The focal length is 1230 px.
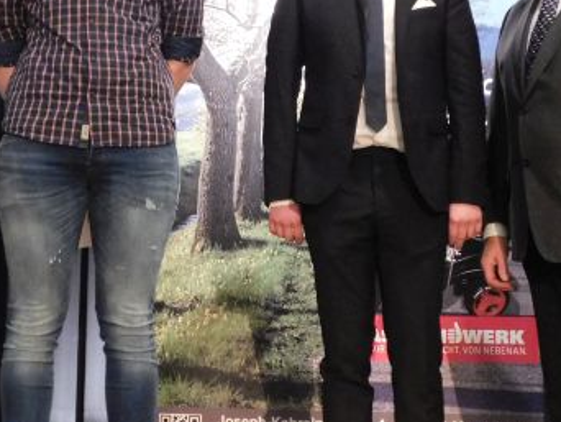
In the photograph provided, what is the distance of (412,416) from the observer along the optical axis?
2786mm

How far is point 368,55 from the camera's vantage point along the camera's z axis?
2783 mm

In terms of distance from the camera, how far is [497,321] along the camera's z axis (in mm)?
3395

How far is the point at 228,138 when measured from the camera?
365cm

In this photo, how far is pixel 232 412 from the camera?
3468 mm

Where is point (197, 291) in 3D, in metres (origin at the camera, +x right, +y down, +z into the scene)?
(-0.24, 0.24, 3.60)

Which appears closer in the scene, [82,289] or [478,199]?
[478,199]

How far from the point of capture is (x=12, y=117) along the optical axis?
2.68 metres

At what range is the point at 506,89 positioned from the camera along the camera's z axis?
2987 mm

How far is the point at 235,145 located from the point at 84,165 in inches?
39.8

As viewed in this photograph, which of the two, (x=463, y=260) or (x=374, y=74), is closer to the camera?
(x=374, y=74)

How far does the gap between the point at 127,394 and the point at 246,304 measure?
89cm

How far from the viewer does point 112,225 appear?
2688 mm

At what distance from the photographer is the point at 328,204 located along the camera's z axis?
2.78 m

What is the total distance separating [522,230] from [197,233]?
3.59 feet

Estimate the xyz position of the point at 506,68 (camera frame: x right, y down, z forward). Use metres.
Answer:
(0.54, -0.35, 3.01)

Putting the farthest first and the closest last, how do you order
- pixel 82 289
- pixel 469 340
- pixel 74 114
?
pixel 82 289
pixel 469 340
pixel 74 114

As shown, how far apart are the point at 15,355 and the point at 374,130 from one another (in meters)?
0.94

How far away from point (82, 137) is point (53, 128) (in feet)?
0.22

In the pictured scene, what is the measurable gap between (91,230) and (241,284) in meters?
0.86

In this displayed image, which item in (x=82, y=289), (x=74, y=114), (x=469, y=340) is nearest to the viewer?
(x=74, y=114)

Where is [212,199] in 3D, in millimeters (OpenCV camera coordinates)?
(-202, -34, 3632)
